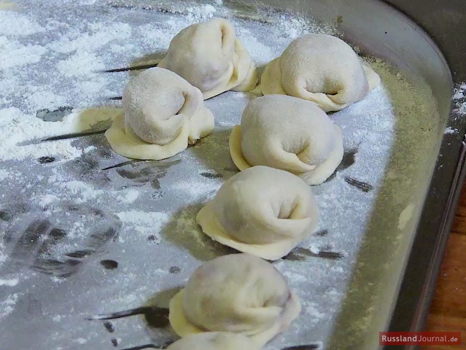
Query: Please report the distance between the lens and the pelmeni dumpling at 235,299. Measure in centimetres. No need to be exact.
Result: 25
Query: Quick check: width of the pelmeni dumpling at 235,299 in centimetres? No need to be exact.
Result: 4
